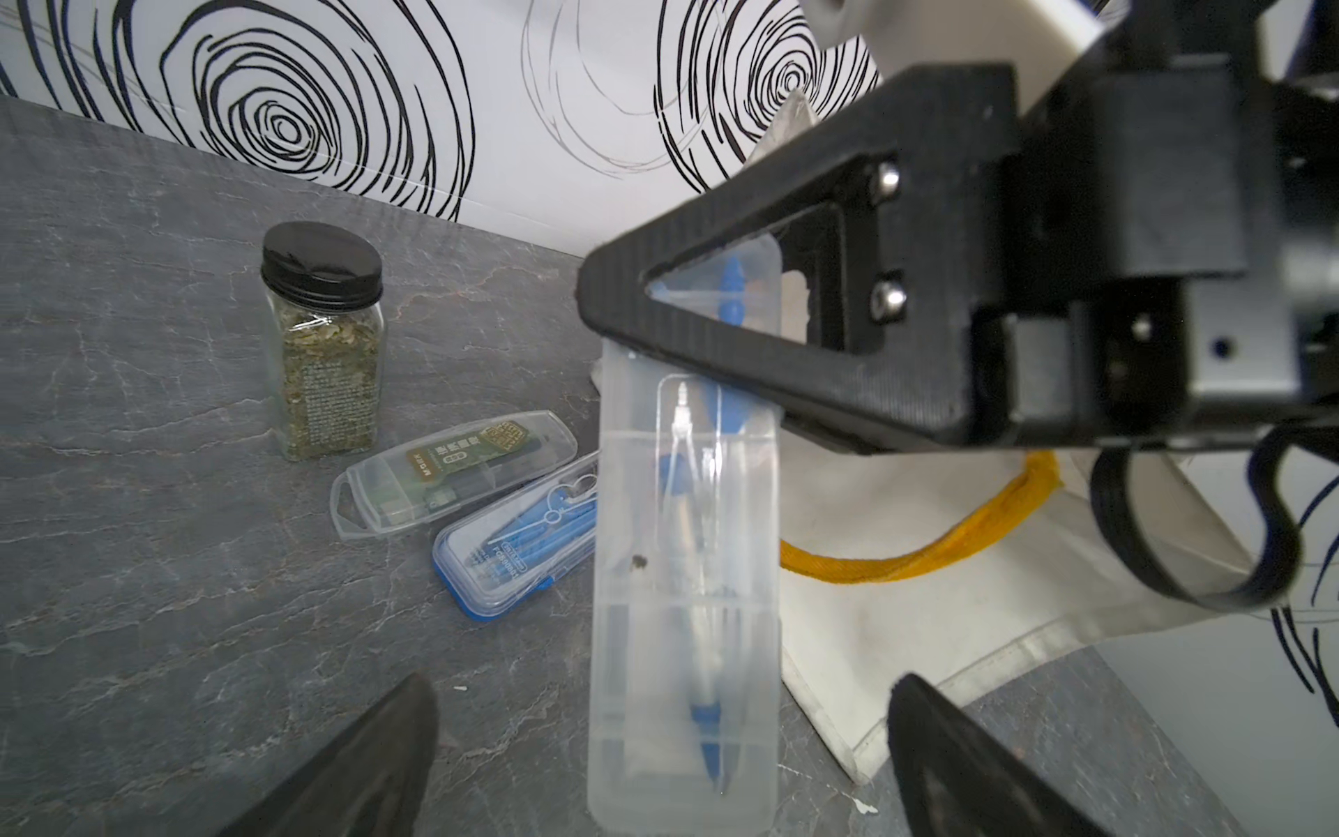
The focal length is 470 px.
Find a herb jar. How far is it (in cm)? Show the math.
Pixel: (323, 340)
Edges: (315, 221), (346, 452)
Apparent span = √((346 − 315)² + (452 − 221)²) = 233 px
Actual span ≈ 10.9 cm
Depth = focal length × actual span ÷ apparent span = 470 × 10.9 ÷ 233 = 22.0 cm
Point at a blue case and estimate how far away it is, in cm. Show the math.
Pixel: (514, 549)
Edges: (509, 495), (553, 581)
Apparent span = √((553 − 509)² + (581 − 495)²) = 97 px
Actual span ≈ 5.2 cm
Depth = focal length × actual span ÷ apparent span = 470 × 5.2 ÷ 97 = 25.2 cm
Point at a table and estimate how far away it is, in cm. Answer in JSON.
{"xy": [146, 579], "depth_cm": 18.5}
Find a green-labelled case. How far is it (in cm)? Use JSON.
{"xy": [449, 469], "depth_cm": 25.8}
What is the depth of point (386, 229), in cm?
40.4
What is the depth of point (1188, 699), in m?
0.440
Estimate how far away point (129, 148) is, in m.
0.330
